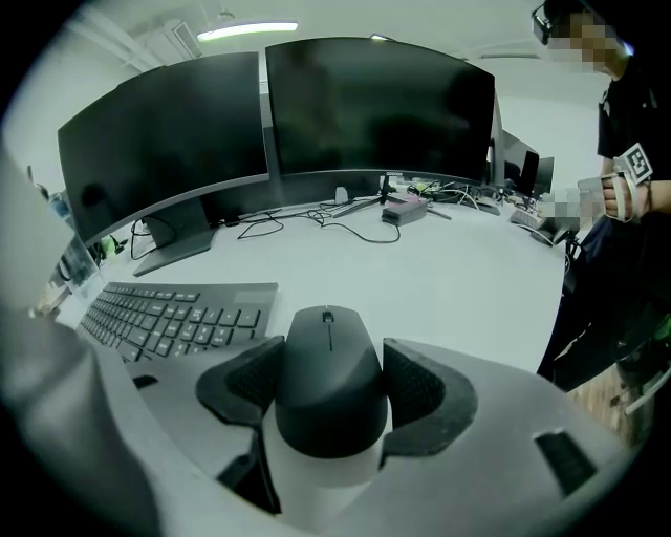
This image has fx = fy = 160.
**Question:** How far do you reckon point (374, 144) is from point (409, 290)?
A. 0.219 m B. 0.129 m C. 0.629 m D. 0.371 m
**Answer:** D. 0.371 m

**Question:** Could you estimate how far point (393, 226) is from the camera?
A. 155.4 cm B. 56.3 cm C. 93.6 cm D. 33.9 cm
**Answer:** D. 33.9 cm

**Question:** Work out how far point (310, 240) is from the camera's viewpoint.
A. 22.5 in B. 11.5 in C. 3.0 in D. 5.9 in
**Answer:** B. 11.5 in

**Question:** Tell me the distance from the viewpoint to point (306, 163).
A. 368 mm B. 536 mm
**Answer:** A. 368 mm

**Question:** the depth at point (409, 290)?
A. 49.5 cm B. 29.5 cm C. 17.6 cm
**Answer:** C. 17.6 cm

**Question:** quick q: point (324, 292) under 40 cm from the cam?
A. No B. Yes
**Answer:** B. Yes

